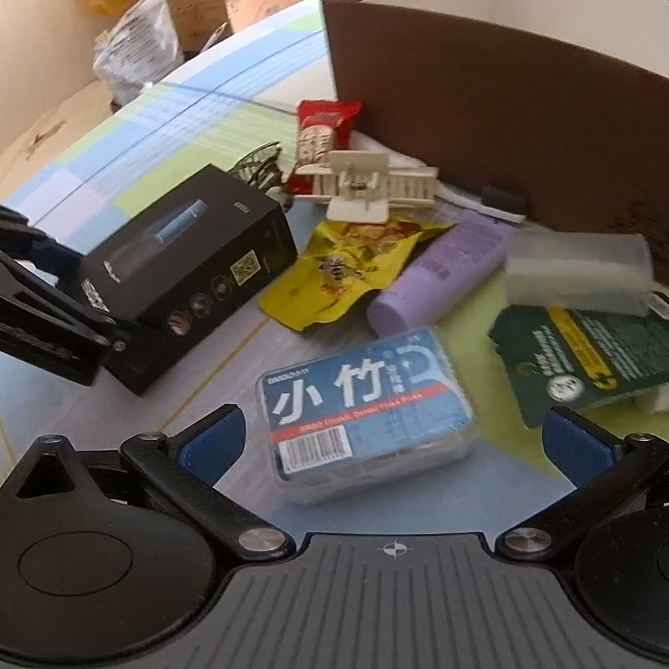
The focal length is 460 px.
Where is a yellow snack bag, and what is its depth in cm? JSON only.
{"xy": [346, 262], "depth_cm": 23.5}
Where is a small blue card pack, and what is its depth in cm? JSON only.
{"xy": [383, 410], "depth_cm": 17.1}
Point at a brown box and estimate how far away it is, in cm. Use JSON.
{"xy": [626, 103], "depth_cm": 17.6}
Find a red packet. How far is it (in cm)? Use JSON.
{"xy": [326, 122], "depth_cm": 29.0}
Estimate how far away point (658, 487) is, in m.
0.07
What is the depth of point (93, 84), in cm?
132.1
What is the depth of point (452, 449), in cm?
17.1
